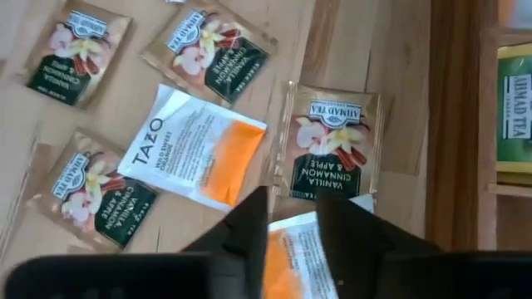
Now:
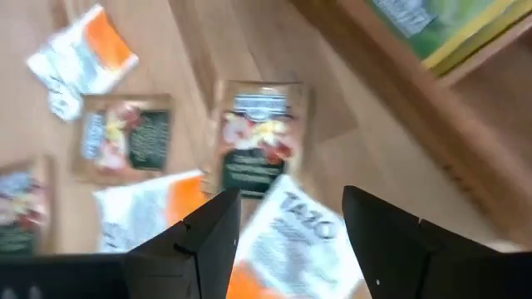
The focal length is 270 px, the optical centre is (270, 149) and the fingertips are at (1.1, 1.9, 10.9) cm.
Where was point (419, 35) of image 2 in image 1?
[513, 141]
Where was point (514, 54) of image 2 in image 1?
out of view
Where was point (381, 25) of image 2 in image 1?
[494, 114]
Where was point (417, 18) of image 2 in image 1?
[523, 129]
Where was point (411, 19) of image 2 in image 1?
[519, 126]
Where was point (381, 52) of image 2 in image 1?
[475, 134]
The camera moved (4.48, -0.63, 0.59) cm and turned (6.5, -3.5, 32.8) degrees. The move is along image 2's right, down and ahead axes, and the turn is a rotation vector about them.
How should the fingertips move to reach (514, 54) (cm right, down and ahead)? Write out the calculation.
Match in image 1: out of view, so can't triangulate
Depth ≈ 14.2 cm
Right of the camera ≈ 13.0 cm
Down from the camera ≈ -5.1 cm
From the fingertips = (right, down, depth) - fingertips = (13.0, -5.1, 14.2) - (1.1, 1.9, 10.9) = (11.9, -7.0, 3.3) cm
Between the fingers? no
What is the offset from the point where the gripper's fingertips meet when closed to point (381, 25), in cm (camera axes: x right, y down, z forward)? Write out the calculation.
Match in image 1: (494, 114)
Lens distortion: small
Corrected for the turn = (494, 114) rotated by (-6.5, 3.5, -32.8) degrees = (466, 21)
Parallax in x = 466 - 381 = 85 px
Pixels from centre = 466 - 270 = 196 px
Depth = (focal length · move right - pixels from centre · move ahead) / parallax = (270 · 4.48 - 196 · 0.59) / 85 = (1209.6 - 115.64) / 85 = 1093.96 / 85 = 12.9 cm
Right of the camera = (x - centre x) · depth / focal length = (381 - 270) · 12.9 / 270 = 5.3 cm
Down from the camera = (y - centre y) · depth / focal length = (25 - 149) · 12.9 / 270 = -5.9 cm
From the fingertips = (right, down, depth) - fingertips = (5.3, -5.9, 12.9) - (1.1, 1.9, 10.9) = (4.2, -7.8, 2.0) cm
Between the fingers? no
